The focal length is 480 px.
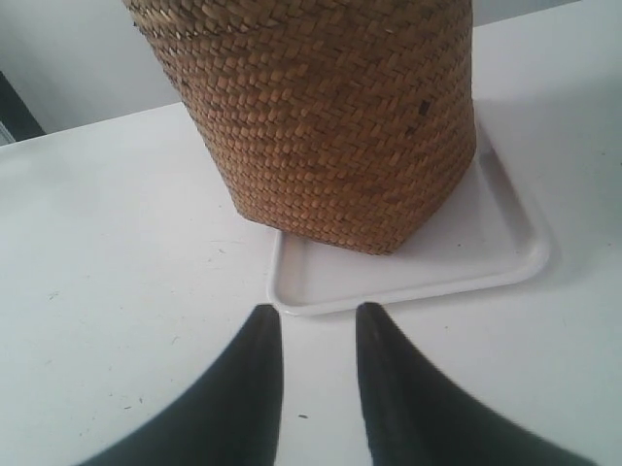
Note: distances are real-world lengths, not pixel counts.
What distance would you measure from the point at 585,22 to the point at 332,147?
0.46m

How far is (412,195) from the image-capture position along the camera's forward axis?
322 mm

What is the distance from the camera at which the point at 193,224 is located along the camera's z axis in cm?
47.1

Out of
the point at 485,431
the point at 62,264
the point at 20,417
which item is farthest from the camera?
the point at 62,264

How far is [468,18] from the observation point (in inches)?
11.70

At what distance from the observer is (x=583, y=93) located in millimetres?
449

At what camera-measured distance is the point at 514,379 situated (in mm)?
255

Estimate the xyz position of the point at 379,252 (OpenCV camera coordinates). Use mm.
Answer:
(51, 27, 351)

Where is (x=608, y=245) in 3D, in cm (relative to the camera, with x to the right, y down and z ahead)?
(18.9, 1.8, 30.6)

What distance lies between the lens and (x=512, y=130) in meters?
0.44

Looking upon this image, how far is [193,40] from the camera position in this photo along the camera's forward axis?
25.9 cm

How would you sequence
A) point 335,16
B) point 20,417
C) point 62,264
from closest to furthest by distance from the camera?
point 335,16
point 20,417
point 62,264

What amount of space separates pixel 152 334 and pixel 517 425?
0.841ft

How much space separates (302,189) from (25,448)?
24.9 centimetres

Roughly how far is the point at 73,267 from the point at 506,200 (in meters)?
0.40

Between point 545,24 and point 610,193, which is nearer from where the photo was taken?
point 610,193

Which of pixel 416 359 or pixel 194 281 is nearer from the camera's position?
pixel 416 359

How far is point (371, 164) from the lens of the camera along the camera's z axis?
0.978 feet

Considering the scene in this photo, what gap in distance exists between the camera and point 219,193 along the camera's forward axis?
0.51 metres

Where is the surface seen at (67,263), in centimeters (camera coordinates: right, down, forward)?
(-24.3, 4.7, 48.4)

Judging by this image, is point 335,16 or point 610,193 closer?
point 335,16

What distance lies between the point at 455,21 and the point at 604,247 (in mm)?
169

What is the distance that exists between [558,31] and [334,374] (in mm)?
504
